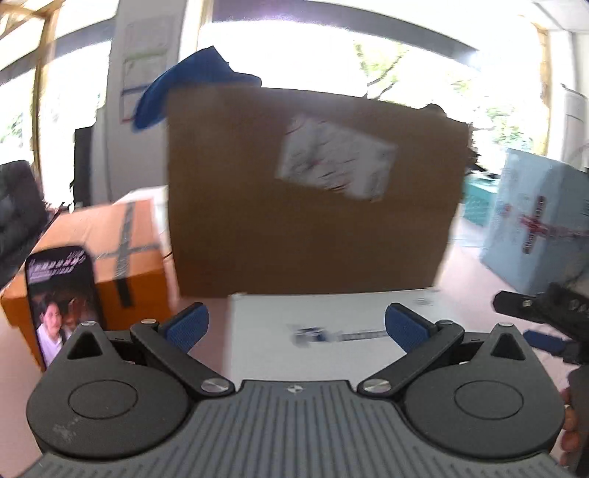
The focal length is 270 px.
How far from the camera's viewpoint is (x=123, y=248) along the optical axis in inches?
10.89

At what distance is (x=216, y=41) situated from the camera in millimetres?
2669

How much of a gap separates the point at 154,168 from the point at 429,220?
150.4 cm

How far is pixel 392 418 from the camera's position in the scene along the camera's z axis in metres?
0.05

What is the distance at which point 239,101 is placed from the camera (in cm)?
27.7

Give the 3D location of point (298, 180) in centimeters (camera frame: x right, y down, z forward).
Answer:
(0.3, -7.0, 32.1)

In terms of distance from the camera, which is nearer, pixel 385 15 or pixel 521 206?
pixel 521 206

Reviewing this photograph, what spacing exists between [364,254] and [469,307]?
0.715 feet

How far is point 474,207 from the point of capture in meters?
0.82

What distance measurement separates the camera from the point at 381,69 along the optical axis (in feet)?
10.18

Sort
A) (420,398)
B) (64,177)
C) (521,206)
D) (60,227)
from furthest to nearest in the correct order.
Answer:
1. (64,177)
2. (521,206)
3. (60,227)
4. (420,398)

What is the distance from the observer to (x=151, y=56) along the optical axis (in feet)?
3.70

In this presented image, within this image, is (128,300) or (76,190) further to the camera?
(76,190)

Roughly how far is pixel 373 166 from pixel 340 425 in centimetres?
31.7

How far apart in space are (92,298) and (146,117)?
0.23 metres

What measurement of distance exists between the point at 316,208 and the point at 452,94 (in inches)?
167.32

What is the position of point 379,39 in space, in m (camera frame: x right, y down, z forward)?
(1.135, -2.707, 2.881)

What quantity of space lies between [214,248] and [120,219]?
16.5 cm

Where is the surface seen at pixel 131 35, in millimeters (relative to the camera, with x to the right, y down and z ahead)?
(-943, -1177, 1038)

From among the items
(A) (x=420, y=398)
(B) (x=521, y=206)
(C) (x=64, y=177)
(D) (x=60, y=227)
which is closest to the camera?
(A) (x=420, y=398)

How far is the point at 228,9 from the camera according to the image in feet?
8.03

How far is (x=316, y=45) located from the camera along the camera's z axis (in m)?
2.88

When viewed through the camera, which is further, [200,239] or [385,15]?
[385,15]
